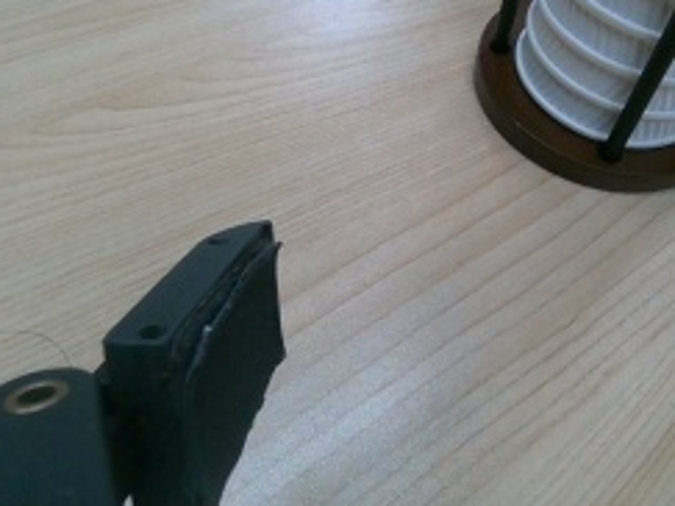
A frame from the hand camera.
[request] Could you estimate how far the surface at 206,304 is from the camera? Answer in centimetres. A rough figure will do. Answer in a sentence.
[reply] The camera is separated from the surface at 206,304 by 8 centimetres.
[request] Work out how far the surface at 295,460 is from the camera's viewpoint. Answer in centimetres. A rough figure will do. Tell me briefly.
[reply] The depth of the surface at 295,460 is 16 centimetres.
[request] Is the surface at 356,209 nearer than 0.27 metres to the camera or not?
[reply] yes
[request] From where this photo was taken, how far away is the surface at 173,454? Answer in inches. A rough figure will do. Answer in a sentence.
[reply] The range from the camera to the surface at 173,454 is 3 inches.
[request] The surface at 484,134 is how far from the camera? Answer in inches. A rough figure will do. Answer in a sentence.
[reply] Looking through the camera, the surface at 484,134 is about 9 inches away.
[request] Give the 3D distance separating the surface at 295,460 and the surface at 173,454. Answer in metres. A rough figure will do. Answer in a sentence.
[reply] The direct distance between the surface at 295,460 and the surface at 173,454 works out to 0.10 metres.
